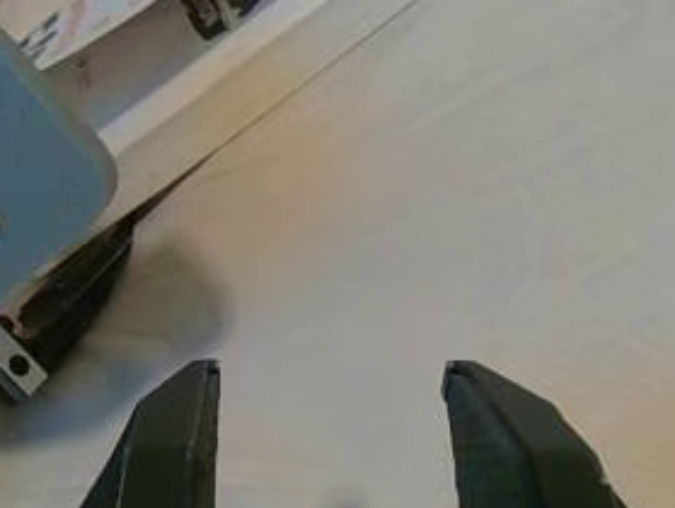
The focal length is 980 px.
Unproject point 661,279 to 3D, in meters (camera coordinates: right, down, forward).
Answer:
(0.053, 0.004, 0.167)

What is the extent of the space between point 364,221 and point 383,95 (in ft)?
0.130

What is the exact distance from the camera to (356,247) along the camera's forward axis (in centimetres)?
21.2

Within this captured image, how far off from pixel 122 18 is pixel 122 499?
0.238m

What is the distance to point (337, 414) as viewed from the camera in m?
0.186

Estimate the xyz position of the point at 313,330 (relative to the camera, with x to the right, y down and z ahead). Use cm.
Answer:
(-0.5, 1.6, 20.3)

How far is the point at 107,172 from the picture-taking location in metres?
0.169

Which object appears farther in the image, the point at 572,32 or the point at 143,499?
the point at 572,32

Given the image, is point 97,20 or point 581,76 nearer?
point 581,76

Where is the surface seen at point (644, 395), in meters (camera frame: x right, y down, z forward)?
(0.047, 0.022, 0.155)

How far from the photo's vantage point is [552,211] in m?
0.189

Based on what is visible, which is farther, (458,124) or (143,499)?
(458,124)

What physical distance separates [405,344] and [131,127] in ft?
0.451

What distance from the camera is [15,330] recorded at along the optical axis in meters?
0.244

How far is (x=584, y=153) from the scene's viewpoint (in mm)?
193

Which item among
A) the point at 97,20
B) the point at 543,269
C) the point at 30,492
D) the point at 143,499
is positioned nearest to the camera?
the point at 143,499

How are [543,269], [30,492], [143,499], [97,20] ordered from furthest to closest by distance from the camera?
[97,20], [30,492], [543,269], [143,499]

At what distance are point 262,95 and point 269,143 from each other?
0.021 metres

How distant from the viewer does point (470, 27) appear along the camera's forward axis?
237 millimetres

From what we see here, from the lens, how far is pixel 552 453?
86mm

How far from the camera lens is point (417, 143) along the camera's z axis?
22.2 centimetres

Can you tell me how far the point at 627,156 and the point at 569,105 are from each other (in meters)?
0.021
